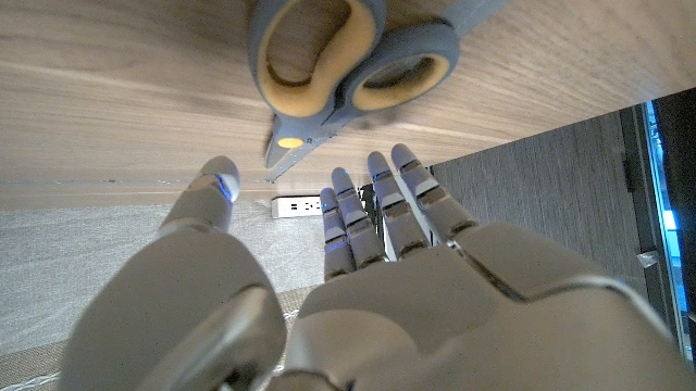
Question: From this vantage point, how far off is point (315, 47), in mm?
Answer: That's 96 mm.

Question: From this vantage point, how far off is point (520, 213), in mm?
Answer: That's 1318 mm.

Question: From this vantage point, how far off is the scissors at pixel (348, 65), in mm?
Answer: That's 91 mm.

